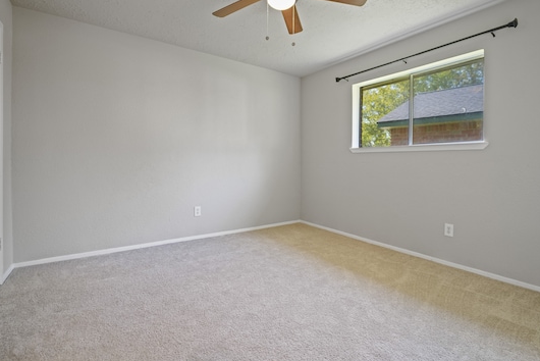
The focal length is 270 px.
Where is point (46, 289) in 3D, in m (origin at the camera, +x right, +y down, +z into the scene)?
(-1.72, 0.83, 2.18)

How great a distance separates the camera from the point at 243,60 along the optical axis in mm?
3713

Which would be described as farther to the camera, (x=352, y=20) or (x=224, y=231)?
(x=224, y=231)

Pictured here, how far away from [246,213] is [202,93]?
1748 mm

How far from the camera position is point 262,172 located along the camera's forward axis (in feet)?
13.5

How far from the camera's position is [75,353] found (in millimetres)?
1476

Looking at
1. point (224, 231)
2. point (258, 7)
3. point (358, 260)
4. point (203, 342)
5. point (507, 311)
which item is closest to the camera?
point (203, 342)

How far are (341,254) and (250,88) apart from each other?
255cm

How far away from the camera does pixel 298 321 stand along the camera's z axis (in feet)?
5.74

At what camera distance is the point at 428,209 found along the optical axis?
9.21 ft

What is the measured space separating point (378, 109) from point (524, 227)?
1.91 m

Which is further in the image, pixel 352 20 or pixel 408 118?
pixel 408 118

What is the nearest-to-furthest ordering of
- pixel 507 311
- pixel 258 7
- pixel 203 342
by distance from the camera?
1. pixel 203 342
2. pixel 507 311
3. pixel 258 7

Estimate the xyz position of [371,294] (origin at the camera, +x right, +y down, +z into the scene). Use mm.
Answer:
(773, 857, 2096)

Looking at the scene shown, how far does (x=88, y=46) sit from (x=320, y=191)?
333 cm

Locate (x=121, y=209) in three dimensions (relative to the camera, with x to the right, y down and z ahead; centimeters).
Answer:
(-162, 31, 305)

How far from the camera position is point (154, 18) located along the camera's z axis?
2.62 m

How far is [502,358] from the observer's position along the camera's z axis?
1.42 metres

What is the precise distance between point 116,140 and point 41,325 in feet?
6.04

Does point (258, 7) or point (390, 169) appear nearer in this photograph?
point (258, 7)

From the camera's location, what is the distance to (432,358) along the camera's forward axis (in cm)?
142

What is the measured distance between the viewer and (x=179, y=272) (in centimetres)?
251

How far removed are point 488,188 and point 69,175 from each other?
3945mm
